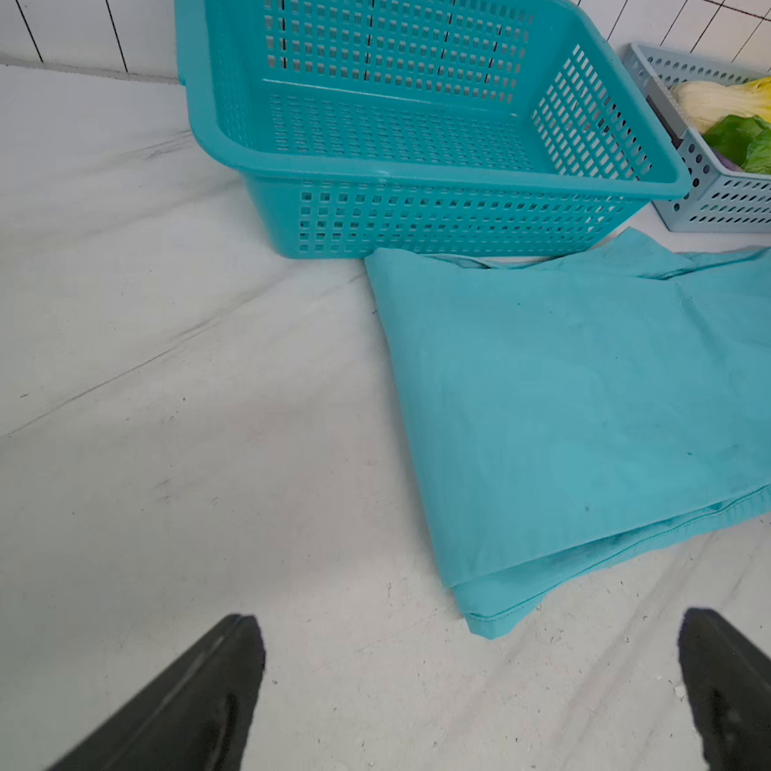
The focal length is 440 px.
[request] How far ahead, along the approach direction, is the teal cloth located at (636,390) from the gripper fingers, in inches? Roughly is fine.
[reply] 9 inches
[request] Left or right of the gripper: the teal cloth located at (636,390)?
[reply] Right
